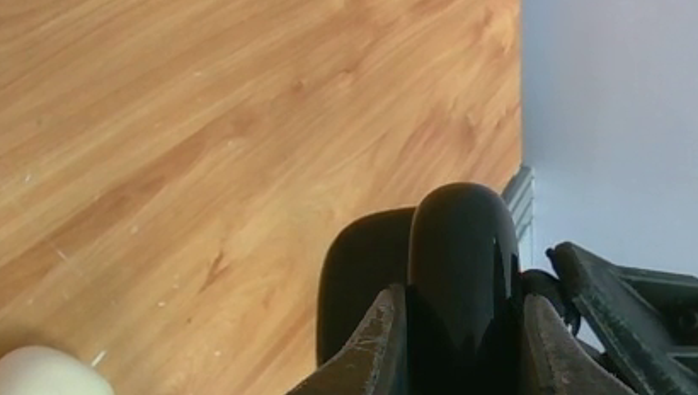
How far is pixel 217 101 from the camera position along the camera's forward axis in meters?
0.360

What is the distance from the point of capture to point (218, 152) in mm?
367

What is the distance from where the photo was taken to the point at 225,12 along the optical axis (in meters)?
0.356

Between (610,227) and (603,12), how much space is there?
0.277 meters

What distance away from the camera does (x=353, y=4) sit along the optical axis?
458 millimetres

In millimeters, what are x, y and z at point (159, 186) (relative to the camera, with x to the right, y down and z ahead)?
(-79, -5, 335)

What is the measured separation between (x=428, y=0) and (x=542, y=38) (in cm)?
28.7

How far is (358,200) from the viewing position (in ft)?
1.647

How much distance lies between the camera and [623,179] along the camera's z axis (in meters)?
0.843

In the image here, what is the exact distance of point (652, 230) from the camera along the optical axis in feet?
2.815

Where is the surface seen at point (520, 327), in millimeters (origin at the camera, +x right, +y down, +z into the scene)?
(34, 26, 142)

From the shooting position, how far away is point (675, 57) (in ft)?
2.424

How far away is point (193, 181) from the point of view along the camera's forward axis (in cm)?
35.3

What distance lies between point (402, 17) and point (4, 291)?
1.076 ft

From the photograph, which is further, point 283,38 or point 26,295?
point 283,38

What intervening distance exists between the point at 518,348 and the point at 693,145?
734 mm

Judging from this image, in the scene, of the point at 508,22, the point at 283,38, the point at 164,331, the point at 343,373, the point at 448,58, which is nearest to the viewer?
the point at 343,373

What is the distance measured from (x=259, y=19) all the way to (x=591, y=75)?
1.707 ft

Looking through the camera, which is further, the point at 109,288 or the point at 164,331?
the point at 164,331

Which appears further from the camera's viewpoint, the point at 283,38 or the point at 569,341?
the point at 283,38

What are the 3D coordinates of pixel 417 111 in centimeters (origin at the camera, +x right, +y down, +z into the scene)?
(5.4, -6.6, 56.5)

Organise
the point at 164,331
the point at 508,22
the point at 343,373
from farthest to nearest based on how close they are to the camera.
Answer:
the point at 508,22 → the point at 164,331 → the point at 343,373

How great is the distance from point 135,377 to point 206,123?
117mm
